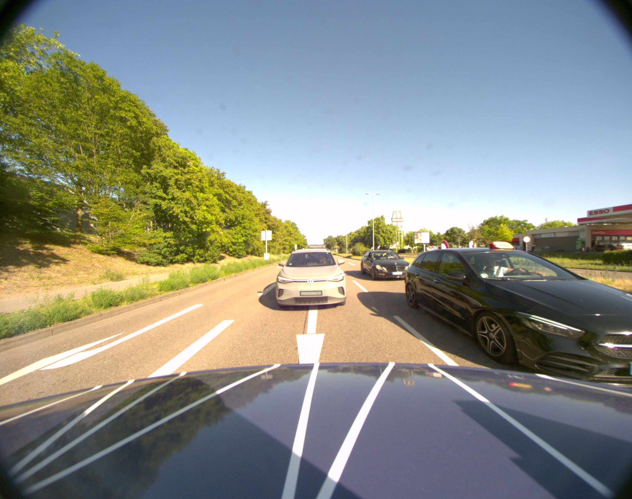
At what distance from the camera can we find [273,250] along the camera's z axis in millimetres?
50221

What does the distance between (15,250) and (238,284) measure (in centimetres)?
954

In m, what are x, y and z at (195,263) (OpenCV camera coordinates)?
(-10.48, 0.98, 19.15)

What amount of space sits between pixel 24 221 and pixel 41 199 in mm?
1256

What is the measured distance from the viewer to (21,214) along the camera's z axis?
9.99m

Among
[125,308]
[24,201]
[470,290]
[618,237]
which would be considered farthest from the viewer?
[618,237]

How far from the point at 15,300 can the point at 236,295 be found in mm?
6689

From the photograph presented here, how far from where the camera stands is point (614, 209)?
2599 centimetres

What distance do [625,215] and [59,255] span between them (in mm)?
53619

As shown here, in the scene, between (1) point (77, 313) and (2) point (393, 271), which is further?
(2) point (393, 271)

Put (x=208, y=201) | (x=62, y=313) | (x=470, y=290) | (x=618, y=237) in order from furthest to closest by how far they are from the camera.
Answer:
1. (x=618, y=237)
2. (x=208, y=201)
3. (x=62, y=313)
4. (x=470, y=290)

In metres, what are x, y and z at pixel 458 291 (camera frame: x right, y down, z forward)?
(2.27, 0.63, 3.57)

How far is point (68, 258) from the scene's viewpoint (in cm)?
1111

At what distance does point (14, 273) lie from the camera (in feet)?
27.9

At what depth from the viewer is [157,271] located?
14042mm

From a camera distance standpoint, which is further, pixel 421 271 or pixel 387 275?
pixel 387 275

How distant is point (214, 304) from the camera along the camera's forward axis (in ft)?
24.4

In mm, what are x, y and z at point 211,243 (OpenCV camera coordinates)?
(-9726, -743, 20330)

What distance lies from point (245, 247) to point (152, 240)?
16328 millimetres

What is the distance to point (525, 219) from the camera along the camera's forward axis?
62.4 metres

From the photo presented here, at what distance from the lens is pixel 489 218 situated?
6543 centimetres

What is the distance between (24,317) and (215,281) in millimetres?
6851

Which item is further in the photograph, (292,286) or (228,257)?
(228,257)
